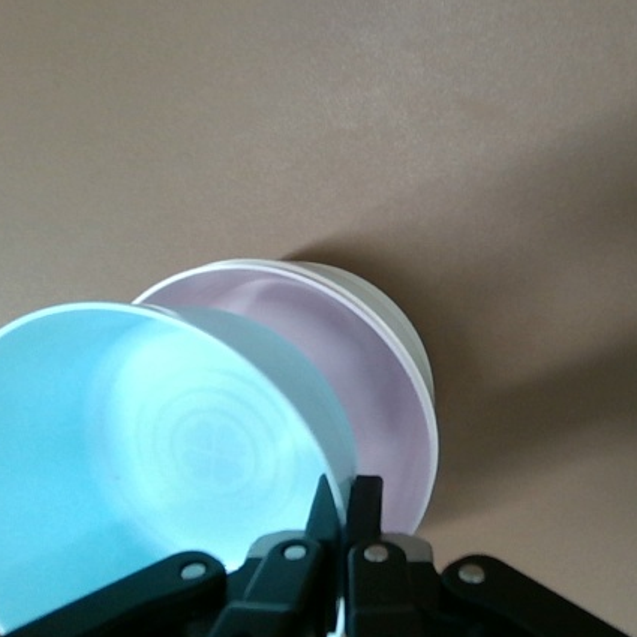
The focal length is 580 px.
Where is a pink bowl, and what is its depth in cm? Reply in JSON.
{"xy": [358, 372], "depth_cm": 22.6}
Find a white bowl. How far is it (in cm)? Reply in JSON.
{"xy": [396, 319], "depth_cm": 21.4}
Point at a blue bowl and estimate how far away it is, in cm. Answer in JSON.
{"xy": [119, 462], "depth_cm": 18.9}
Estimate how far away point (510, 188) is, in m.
0.201
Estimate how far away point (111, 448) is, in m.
0.188
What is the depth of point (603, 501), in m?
0.221
